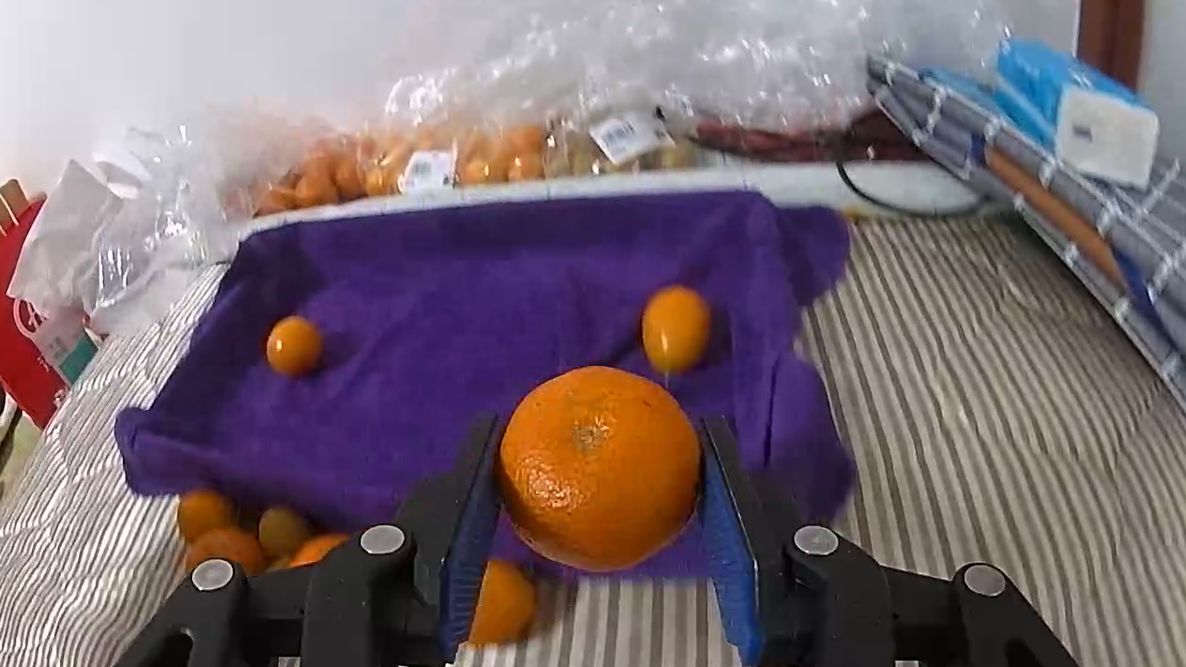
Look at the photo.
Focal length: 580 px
The range from the camera to the striped bedcover at column 1007, row 431 is eight inches.
